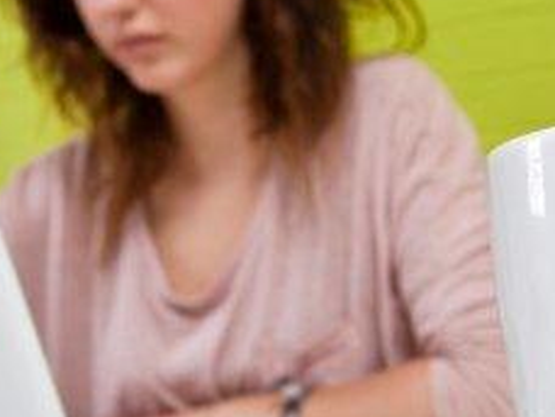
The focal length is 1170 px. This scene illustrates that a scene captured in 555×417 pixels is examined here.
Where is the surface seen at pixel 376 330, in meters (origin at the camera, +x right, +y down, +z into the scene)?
(0.11, 0.13, 1.27)

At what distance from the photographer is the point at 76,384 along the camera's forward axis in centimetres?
141

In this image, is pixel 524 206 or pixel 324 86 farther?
pixel 324 86

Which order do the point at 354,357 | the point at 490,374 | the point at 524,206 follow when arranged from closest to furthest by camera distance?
the point at 524,206 < the point at 490,374 < the point at 354,357

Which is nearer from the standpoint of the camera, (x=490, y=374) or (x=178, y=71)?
(x=490, y=374)

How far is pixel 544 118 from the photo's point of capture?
1154mm

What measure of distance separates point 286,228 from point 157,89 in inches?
9.5

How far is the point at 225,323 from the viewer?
127cm

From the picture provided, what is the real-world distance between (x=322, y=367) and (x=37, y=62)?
563 mm

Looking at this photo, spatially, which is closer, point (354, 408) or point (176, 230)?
point (354, 408)

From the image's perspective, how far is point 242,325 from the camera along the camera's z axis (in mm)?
1277

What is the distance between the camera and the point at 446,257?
114cm

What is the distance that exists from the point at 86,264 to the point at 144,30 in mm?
294

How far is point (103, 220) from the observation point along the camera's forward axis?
1.42 metres

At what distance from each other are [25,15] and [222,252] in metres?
0.43

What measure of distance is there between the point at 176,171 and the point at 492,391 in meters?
0.58

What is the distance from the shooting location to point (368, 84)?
1299 mm

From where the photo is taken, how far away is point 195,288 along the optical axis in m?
1.32

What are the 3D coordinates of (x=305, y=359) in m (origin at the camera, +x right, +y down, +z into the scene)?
(0.03, 0.16, 1.27)

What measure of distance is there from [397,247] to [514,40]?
242mm

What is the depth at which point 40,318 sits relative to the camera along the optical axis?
1.43m

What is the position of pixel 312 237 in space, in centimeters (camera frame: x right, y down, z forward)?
(4, 3, 130)

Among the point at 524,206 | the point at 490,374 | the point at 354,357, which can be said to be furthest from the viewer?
the point at 354,357
